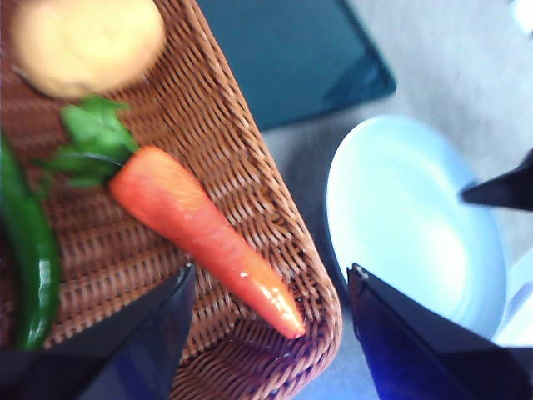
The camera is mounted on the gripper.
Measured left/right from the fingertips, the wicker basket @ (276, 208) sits 1 mm right.
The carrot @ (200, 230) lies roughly 101 mm from the fingertips.
